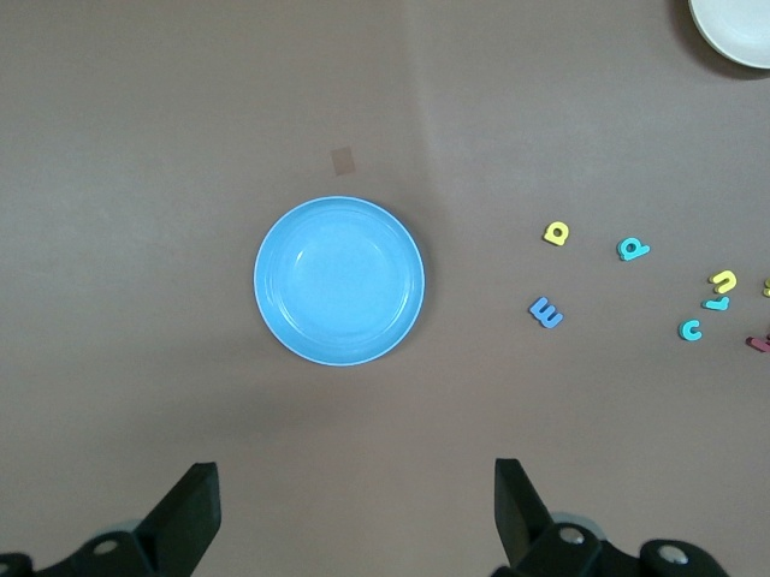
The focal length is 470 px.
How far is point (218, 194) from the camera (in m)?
0.554
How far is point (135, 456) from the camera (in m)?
0.596
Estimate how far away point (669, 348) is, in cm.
56.5
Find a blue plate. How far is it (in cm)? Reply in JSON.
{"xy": [339, 280], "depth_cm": 56.0}
